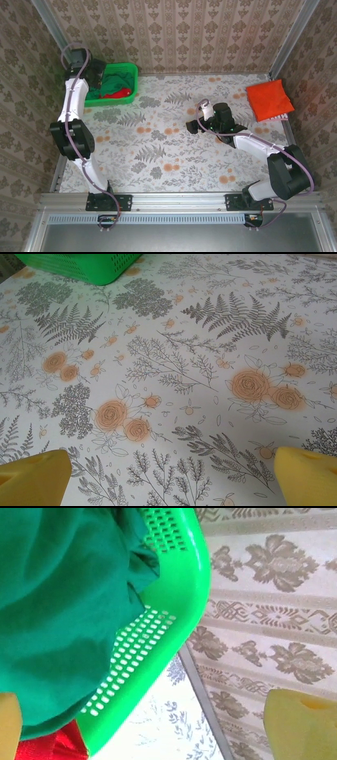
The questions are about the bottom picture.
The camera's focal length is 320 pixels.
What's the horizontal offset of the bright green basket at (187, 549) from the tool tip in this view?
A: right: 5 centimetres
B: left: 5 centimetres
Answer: A
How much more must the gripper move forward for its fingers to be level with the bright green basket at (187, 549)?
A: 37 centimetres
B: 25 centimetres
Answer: B
